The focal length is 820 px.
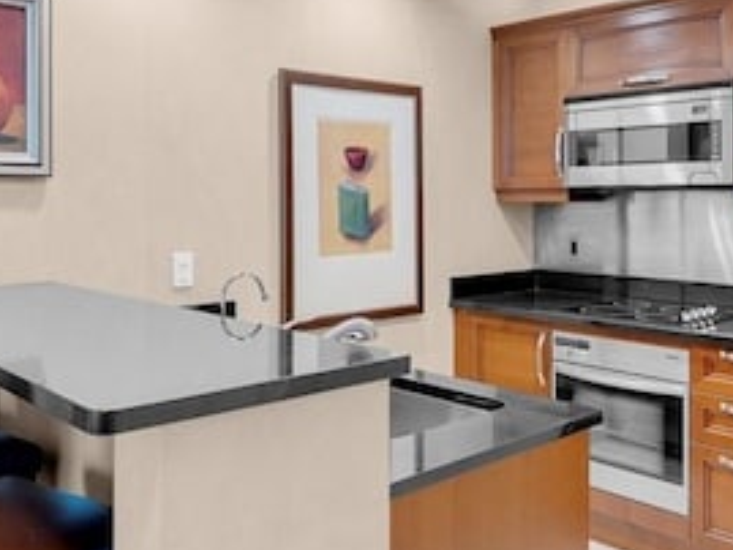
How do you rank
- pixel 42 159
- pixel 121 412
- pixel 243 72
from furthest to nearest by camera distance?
1. pixel 243 72
2. pixel 42 159
3. pixel 121 412

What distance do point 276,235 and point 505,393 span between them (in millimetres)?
1544

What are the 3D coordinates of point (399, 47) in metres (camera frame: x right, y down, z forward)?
(0.15, -1.03, 3.61)

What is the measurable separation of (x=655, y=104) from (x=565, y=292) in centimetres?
121

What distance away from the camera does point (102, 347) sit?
142 cm

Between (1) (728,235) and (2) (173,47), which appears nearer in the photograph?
(2) (173,47)

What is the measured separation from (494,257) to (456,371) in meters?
0.61

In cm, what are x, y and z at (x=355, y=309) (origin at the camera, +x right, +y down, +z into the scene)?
(-4, 13, 352)

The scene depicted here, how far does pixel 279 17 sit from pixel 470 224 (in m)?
1.41

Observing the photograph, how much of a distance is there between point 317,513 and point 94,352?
45 cm

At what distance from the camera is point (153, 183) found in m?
2.88

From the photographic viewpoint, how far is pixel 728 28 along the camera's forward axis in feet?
10.0

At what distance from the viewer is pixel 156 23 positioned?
112 inches

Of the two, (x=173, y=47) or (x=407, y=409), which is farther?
(x=173, y=47)

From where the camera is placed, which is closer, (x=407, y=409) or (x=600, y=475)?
(x=407, y=409)

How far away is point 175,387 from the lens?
111 centimetres

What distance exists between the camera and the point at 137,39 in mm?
2802

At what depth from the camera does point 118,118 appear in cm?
278

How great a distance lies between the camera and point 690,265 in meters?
3.64

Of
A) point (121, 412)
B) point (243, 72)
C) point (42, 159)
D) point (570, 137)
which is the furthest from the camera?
point (570, 137)

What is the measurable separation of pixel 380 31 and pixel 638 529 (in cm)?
232

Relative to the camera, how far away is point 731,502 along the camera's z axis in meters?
2.95

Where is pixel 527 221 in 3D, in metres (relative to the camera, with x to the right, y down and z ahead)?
(0.86, -0.29, 4.28)
